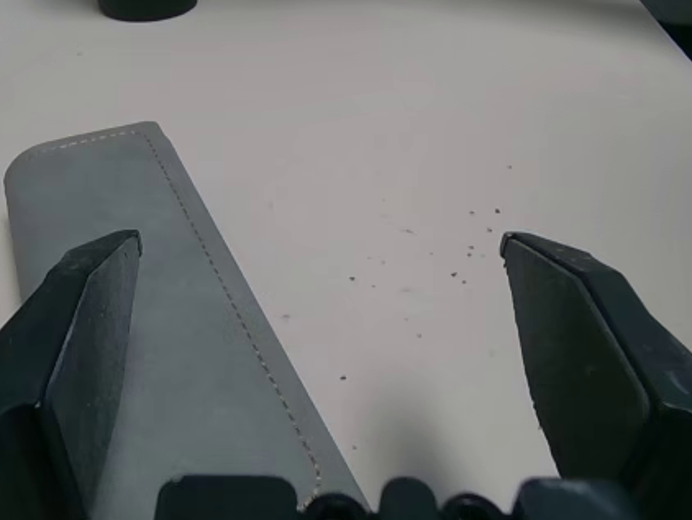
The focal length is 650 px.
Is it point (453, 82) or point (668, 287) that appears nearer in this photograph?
point (668, 287)

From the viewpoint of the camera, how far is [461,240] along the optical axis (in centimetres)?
22.1

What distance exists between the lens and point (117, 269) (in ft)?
0.36

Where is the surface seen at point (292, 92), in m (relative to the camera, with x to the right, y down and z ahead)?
(-0.024, -0.078, 0.293)

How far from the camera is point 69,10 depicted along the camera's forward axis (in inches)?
14.25

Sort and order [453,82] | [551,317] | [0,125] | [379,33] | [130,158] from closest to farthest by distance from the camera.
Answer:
[551,317] < [130,158] < [0,125] < [453,82] < [379,33]

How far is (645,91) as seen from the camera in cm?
30.4

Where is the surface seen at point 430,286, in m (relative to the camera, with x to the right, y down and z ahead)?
(0.026, 0.008, 0.204)

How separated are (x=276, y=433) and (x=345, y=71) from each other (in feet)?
0.72

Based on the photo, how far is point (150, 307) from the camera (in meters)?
0.16

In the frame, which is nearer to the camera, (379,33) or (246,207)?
(246,207)

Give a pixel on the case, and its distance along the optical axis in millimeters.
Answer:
[177, 294], 160 millimeters

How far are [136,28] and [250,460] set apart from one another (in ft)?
0.96

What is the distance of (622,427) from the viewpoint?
8.8cm

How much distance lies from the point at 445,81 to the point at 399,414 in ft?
0.62

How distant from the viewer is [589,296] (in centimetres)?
9.9

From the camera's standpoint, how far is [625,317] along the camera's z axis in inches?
3.73

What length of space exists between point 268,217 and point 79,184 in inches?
2.57
